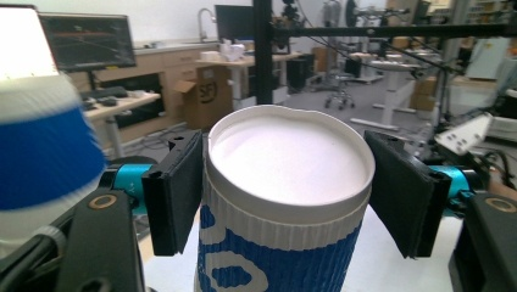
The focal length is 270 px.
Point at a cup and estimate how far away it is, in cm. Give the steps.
Pixel: (289, 166)
Edge pixels: (203, 195), (365, 208)
Apparent size = √((365 − 203)² + (208 − 195)²) = 163 px
Physical size ≈ 5.3 cm
Distance from the camera = focal length × physical size ÷ apparent size = 270 × 5.3 ÷ 163 = 8.8 cm
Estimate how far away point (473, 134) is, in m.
0.39
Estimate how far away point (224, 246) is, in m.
0.09
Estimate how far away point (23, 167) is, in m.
0.16
